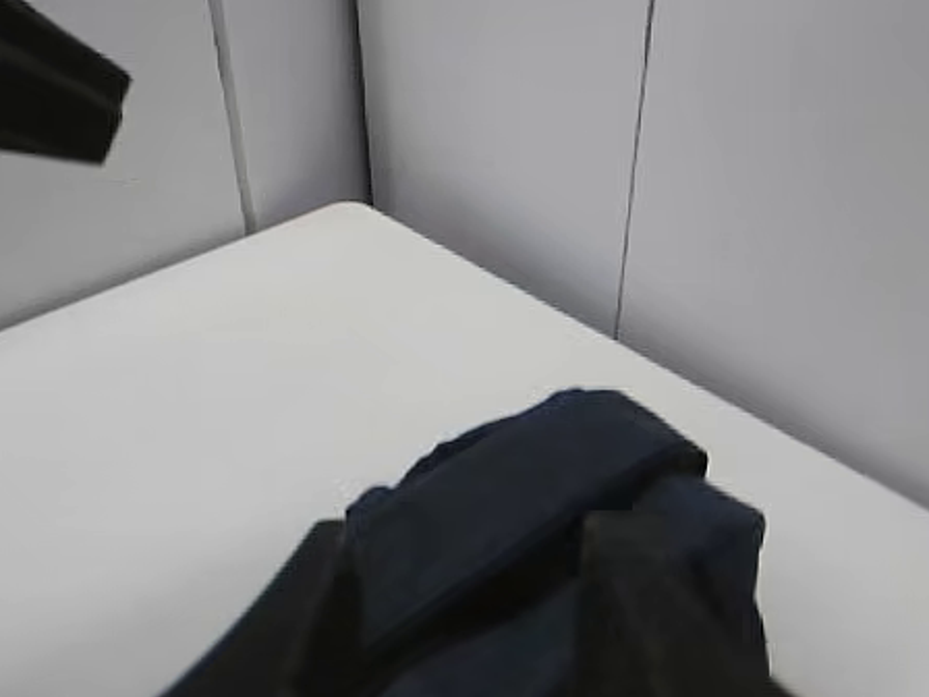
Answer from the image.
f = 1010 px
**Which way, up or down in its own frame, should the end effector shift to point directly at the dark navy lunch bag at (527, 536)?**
In the gripper's own frame, the vertical direction toward the dark navy lunch bag at (527, 536) is down.

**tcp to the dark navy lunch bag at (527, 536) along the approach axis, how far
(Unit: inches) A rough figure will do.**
To be level with the dark navy lunch bag at (527, 536), the gripper must still advance 9 inches.

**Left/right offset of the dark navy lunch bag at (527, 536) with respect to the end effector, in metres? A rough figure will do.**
In the left-right direction, the dark navy lunch bag at (527, 536) is displaced from the claw by 0.03 metres right.

